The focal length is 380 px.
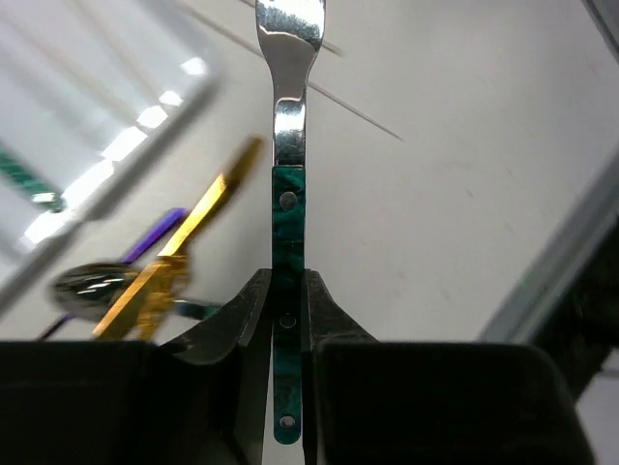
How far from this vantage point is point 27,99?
0.232 metres

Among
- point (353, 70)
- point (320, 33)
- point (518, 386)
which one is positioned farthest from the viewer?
point (353, 70)

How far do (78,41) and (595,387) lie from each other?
0.581 meters

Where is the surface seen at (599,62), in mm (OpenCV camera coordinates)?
(308, -180, 389)

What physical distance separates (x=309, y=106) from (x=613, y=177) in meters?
0.351

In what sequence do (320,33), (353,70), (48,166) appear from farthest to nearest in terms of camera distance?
(353,70), (48,166), (320,33)

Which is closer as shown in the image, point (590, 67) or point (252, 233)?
point (252, 233)

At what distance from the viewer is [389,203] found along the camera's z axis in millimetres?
323

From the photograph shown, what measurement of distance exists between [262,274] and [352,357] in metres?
0.105

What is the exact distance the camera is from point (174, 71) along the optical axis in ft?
0.851

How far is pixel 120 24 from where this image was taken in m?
0.247

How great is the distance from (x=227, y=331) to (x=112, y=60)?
23.7cm

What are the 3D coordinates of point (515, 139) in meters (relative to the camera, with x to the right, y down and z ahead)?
(0.204, -0.092, 0.361)

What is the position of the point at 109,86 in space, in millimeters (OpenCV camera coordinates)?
(-126, -98, 247)

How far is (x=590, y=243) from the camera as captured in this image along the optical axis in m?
0.401

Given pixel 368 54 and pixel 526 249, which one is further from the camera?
pixel 526 249

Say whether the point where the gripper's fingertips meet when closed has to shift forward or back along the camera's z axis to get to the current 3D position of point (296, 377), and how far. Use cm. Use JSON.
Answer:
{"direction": "back", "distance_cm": 2.2}

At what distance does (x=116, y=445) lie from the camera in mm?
33

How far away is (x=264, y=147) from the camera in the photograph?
0.285m

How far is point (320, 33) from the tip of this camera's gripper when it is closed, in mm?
87

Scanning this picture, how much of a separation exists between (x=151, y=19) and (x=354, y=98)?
0.515ft

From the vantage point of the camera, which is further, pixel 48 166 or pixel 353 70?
pixel 353 70

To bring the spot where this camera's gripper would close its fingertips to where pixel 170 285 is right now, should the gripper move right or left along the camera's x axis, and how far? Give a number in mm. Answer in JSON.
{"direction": "left", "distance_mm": 86}

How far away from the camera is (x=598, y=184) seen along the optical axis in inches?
15.80

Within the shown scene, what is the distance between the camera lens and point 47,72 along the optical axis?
23.5cm

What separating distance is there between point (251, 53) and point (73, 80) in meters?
0.121

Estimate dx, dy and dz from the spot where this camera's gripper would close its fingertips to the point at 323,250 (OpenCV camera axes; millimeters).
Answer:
(22, -5, 157)
